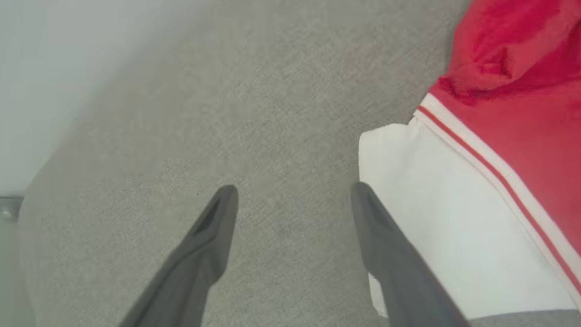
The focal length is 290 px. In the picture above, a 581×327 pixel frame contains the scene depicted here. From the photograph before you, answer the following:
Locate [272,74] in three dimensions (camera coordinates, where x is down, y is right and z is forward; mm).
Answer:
(-79, -16, 259)

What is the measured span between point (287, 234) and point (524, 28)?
0.704 ft

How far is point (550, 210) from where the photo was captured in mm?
167

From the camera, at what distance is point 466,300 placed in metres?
0.178

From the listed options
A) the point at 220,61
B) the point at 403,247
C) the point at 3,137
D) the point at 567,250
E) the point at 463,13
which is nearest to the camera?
the point at 403,247

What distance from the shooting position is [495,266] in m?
0.176

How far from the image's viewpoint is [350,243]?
206 millimetres

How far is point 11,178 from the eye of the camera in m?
0.544

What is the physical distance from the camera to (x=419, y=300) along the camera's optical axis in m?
0.060

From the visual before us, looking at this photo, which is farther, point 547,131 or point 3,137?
point 3,137

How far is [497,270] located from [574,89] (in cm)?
12.5

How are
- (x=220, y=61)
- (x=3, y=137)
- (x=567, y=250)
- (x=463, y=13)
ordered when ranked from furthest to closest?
(x=3, y=137)
(x=220, y=61)
(x=463, y=13)
(x=567, y=250)

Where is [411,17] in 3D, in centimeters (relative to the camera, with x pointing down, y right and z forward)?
(-11.7, 9.6, 22.3)

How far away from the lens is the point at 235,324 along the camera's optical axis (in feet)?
0.749

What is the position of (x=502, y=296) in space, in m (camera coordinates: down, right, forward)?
(0.088, 0.139, 0.172)

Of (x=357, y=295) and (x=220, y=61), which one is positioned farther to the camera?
(x=220, y=61)

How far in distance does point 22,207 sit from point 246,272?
1.214ft

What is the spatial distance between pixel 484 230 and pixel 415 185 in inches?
2.08

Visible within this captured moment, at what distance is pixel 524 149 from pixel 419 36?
0.112 m

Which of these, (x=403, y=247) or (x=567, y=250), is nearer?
(x=403, y=247)

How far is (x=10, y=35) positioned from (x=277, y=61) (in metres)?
0.361

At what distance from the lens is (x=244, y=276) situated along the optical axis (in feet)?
0.760

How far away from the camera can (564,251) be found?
6.43 inches
